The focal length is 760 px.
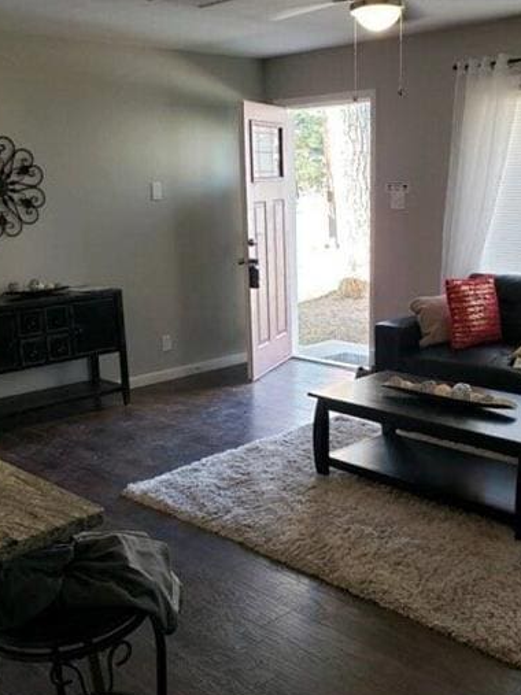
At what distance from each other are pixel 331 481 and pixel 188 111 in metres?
3.41

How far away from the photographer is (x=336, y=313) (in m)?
8.52

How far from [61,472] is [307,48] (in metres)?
3.73

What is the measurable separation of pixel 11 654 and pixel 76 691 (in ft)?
2.69

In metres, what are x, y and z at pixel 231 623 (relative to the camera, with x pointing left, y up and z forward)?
(0.10, -0.95, 2.60)

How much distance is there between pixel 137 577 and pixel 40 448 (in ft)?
9.61

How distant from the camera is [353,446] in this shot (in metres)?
3.90

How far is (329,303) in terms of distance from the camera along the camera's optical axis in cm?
885

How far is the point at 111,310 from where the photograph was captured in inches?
202

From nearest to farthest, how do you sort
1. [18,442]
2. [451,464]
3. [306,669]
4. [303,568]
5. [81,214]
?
[306,669] < [303,568] < [451,464] < [18,442] < [81,214]

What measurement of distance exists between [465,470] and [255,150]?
3158 mm

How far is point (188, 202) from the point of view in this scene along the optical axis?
601cm

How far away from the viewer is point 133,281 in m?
5.72

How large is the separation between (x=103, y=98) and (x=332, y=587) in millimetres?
3897

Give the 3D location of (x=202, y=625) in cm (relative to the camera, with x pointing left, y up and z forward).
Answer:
(20, -96, 258)

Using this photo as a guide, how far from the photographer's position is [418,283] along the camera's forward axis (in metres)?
5.61

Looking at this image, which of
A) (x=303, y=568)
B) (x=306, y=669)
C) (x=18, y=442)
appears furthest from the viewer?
(x=18, y=442)

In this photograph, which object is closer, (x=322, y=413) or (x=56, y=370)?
(x=322, y=413)

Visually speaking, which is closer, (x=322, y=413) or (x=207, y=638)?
(x=207, y=638)

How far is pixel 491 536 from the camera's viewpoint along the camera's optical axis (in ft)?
10.2

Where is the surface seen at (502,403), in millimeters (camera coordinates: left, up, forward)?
(-1071, -250, 3361)

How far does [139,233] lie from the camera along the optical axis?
5710 mm

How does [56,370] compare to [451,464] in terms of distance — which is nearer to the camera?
[451,464]
